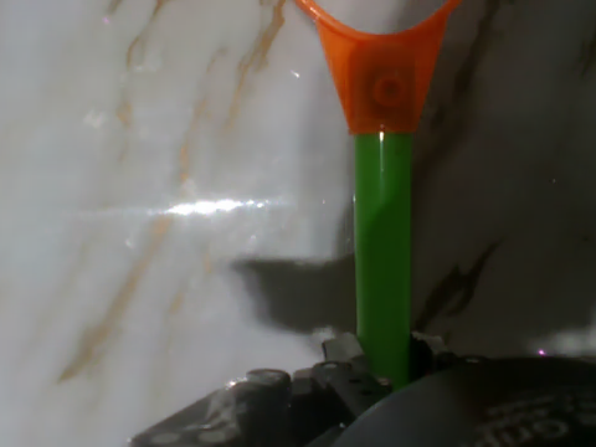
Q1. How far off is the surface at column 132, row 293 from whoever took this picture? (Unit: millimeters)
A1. approx. 257 mm

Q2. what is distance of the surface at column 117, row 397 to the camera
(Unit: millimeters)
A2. approx. 262 mm

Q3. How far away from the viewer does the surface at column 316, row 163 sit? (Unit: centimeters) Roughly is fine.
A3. approx. 25 cm

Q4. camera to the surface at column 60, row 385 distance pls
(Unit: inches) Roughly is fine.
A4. approx. 10 in

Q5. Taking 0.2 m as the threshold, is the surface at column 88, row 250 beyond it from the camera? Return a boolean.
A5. true

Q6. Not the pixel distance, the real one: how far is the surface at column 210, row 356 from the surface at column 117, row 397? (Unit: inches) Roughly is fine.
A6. approx. 2 in

